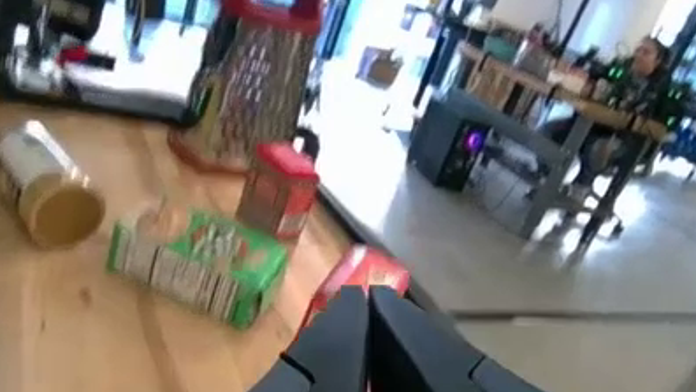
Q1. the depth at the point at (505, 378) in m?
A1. 0.07m

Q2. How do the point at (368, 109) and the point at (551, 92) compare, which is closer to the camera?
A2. the point at (551, 92)

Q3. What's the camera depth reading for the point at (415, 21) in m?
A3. 4.52m

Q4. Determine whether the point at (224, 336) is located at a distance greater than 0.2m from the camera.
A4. yes

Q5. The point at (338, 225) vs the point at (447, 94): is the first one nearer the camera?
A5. yes

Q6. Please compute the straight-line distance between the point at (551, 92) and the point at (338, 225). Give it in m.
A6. 2.89m

